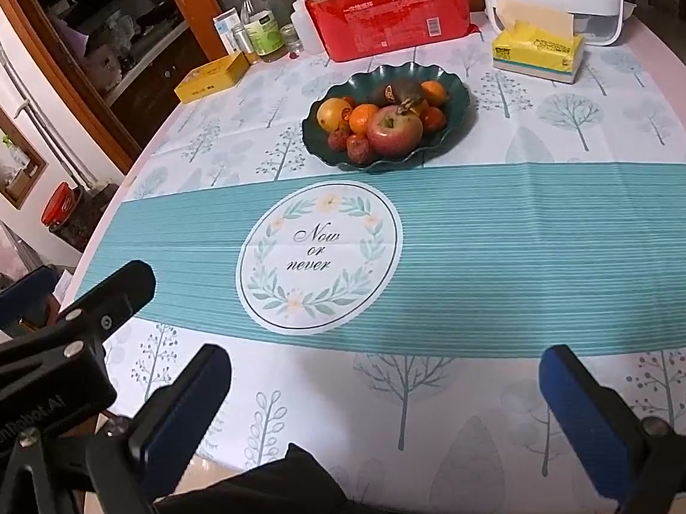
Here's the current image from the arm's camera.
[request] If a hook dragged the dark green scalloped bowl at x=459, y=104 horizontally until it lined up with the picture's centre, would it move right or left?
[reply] Left
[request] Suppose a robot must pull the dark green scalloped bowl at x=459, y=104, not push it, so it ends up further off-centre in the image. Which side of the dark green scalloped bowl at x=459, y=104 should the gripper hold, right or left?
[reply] Right
